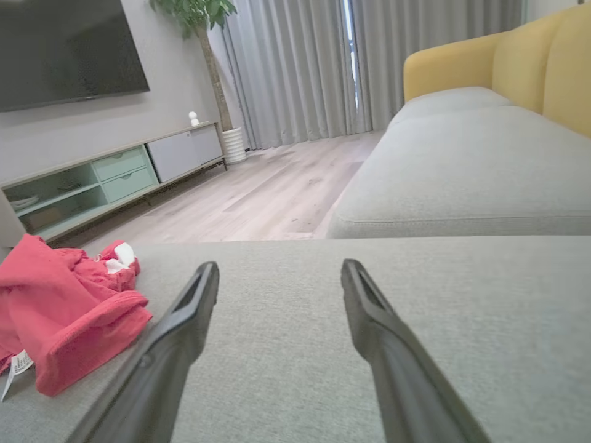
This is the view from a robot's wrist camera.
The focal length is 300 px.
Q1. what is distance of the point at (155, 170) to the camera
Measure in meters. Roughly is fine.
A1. 2.3m.

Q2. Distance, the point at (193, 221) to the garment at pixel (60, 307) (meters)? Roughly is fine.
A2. Roughly 1.6m.

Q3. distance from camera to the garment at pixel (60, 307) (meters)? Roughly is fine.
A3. About 0.3m.

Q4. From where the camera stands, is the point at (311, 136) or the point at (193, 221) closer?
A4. The point at (193, 221) is closer to the camera.

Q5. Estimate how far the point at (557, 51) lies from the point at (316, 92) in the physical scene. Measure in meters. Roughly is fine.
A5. Around 2.7m.

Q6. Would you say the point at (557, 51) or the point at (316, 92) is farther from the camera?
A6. That would be the point at (316, 92).

